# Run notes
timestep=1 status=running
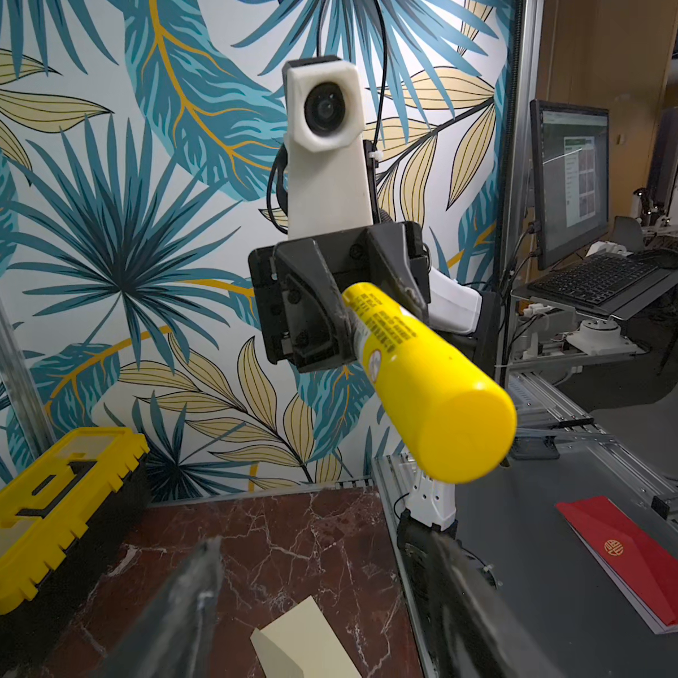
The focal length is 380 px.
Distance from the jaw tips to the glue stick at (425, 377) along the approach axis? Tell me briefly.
0.012 m from the fingertips.
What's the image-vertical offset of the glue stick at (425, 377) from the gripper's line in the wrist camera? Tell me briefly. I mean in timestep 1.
Should be 0.041 m up.
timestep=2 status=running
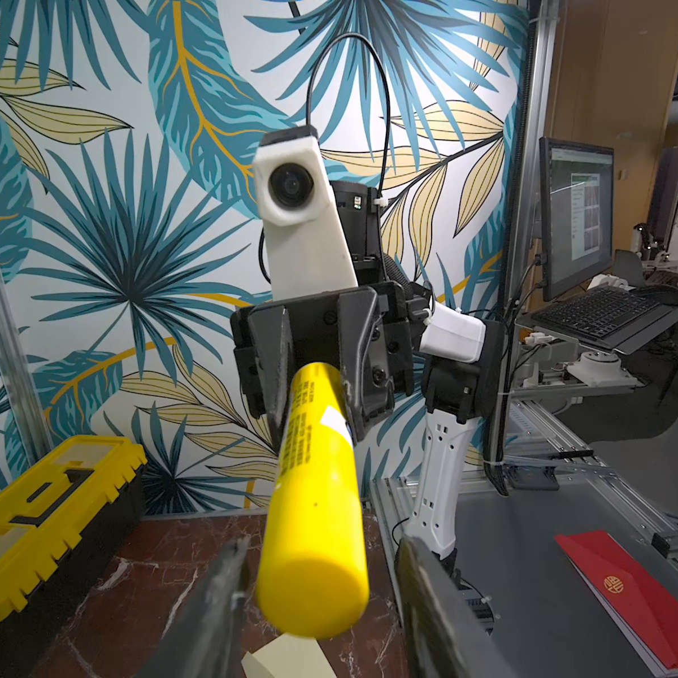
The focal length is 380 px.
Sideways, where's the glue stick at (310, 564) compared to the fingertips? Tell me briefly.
It comes to 0.002 m to the left.
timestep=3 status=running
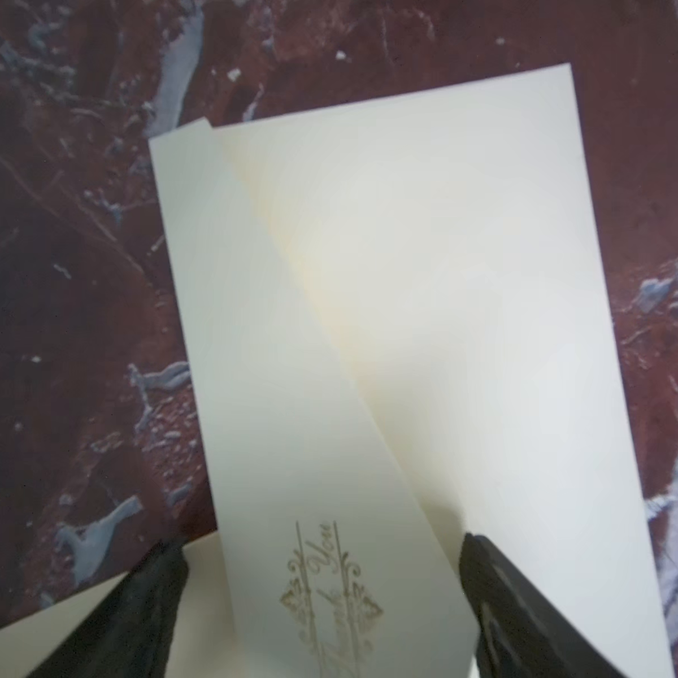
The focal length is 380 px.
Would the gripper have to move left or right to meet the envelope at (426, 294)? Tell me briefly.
I'm going with right.
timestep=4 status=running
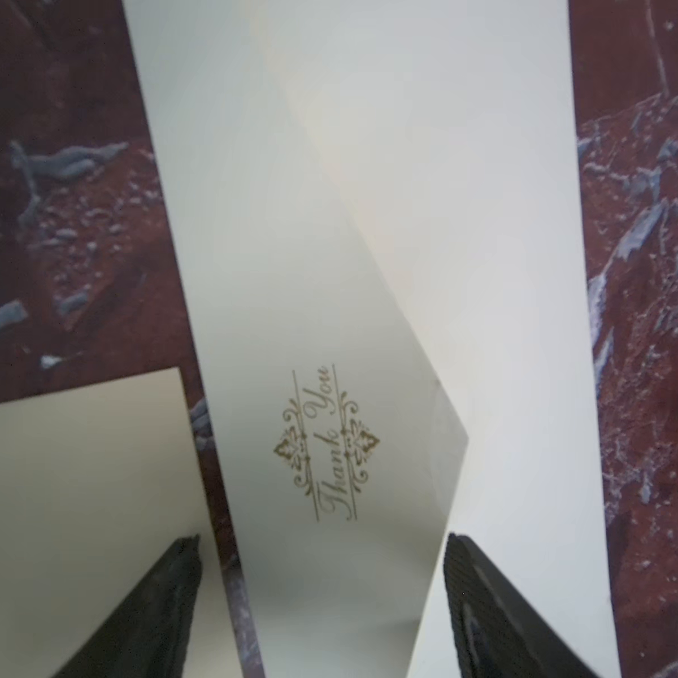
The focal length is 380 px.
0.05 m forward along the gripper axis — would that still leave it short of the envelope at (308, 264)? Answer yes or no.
no
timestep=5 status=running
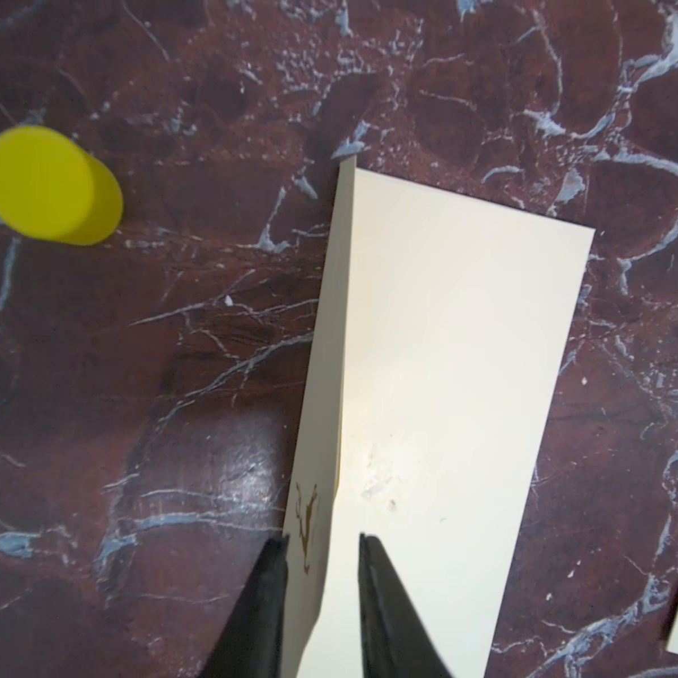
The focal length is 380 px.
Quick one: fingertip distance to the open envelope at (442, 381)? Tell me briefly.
The open envelope at (442, 381) is 0.084 m away.
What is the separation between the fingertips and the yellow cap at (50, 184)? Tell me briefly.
0.109 m away.
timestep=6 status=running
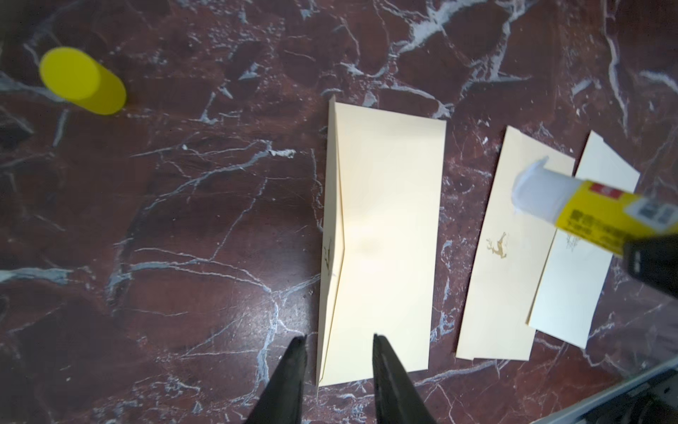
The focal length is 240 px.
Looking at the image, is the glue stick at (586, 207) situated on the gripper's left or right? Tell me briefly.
Looks like right.
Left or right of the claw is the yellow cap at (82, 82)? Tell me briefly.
The yellow cap at (82, 82)? left.
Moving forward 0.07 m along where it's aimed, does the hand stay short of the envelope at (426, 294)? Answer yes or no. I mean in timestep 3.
no
